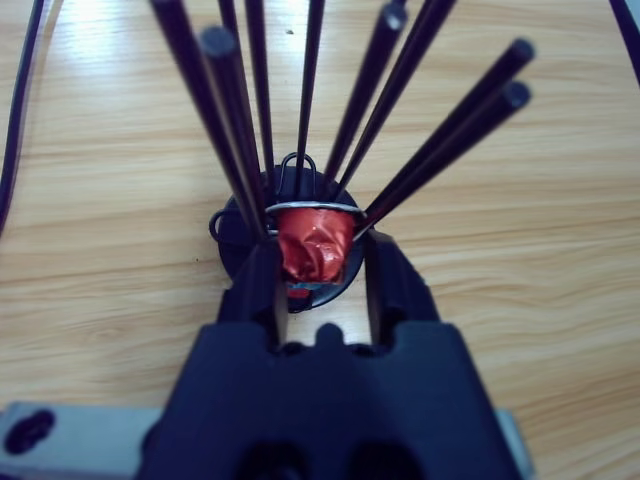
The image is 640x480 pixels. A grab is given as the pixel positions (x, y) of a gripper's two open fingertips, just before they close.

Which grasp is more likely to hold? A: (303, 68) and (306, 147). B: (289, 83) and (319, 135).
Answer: B

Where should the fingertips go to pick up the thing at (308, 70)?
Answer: [[266, 92], [345, 114]]

